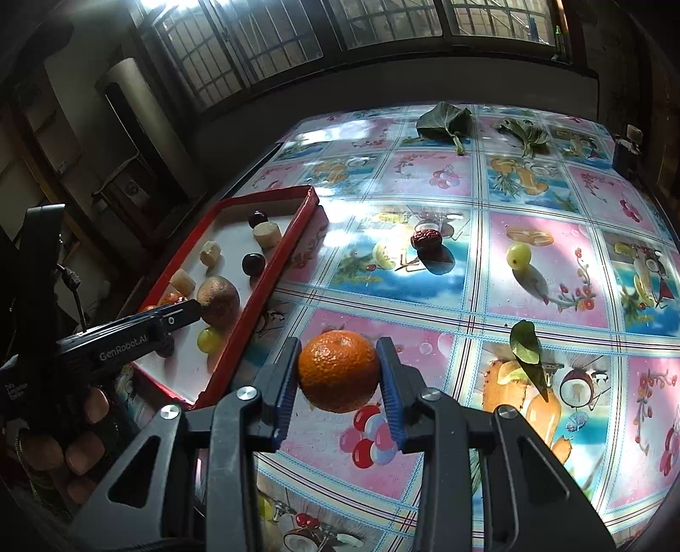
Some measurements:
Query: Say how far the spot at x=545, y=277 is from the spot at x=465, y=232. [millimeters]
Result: 93
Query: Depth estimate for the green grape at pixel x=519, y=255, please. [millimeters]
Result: 179
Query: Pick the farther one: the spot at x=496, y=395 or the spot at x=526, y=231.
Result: spot at x=526, y=231
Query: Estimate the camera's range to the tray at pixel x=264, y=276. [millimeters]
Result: 241
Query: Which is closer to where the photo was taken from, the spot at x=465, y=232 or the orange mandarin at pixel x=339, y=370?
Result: orange mandarin at pixel x=339, y=370
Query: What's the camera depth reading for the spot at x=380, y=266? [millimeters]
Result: 244
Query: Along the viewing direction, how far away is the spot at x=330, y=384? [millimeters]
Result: 92
